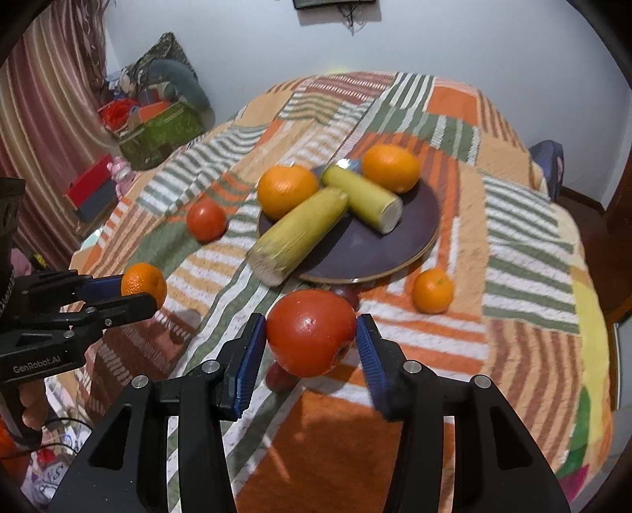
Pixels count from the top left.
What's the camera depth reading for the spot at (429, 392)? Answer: 6.0 centimeters
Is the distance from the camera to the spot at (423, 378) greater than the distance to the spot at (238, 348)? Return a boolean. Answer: False
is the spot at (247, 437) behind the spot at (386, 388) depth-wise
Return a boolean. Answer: True
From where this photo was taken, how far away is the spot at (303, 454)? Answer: 11.1 centimeters
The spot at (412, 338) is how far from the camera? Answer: 15.1 centimeters
